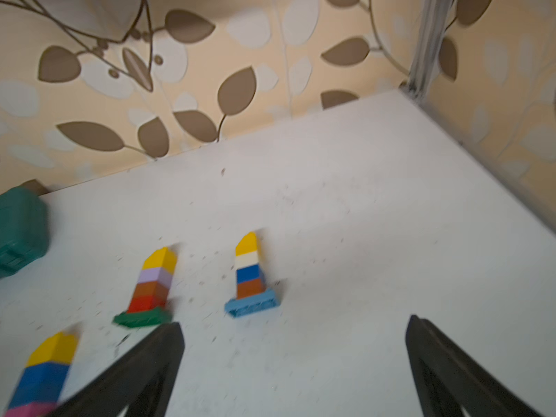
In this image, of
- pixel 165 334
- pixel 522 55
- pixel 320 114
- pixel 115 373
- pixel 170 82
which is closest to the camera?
pixel 115 373

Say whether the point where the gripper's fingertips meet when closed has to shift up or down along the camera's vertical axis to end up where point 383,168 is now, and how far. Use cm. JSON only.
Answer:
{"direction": "up", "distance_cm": 11.8}

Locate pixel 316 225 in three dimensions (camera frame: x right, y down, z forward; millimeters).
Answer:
(65, 26, 380)

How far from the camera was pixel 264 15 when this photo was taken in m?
0.425

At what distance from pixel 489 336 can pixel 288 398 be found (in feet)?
0.741

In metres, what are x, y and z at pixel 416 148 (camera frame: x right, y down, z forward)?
(0.265, -0.107, 0.432)

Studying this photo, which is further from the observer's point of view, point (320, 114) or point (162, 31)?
point (320, 114)

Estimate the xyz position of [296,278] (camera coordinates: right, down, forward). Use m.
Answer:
(0.028, 0.093, 0.334)

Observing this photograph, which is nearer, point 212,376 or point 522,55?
point 212,376

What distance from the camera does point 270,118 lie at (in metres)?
0.565

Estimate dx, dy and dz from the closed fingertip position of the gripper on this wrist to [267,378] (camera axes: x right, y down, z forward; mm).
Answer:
(-17, 133, 175)

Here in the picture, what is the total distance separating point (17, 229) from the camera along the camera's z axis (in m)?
0.475

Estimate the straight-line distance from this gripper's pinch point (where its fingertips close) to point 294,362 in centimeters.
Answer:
21.4

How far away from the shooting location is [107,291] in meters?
0.403

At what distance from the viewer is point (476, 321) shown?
0.831ft

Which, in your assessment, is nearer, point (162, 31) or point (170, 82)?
point (162, 31)

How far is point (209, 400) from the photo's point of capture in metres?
0.273

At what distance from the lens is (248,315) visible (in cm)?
31.9

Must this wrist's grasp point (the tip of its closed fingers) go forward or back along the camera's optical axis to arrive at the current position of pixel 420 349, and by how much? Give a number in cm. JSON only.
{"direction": "back", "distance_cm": 1.7}

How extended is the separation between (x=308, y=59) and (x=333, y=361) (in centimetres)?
50.9

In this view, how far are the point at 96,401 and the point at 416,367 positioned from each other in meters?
0.100

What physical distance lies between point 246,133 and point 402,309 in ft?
1.574

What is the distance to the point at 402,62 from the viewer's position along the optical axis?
52.0 cm

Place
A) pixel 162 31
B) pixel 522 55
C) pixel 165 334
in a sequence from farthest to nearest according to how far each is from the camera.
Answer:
pixel 162 31 > pixel 522 55 > pixel 165 334

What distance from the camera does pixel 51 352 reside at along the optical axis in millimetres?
335

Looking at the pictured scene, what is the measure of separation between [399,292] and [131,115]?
60.0 cm

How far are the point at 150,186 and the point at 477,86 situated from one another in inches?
27.65
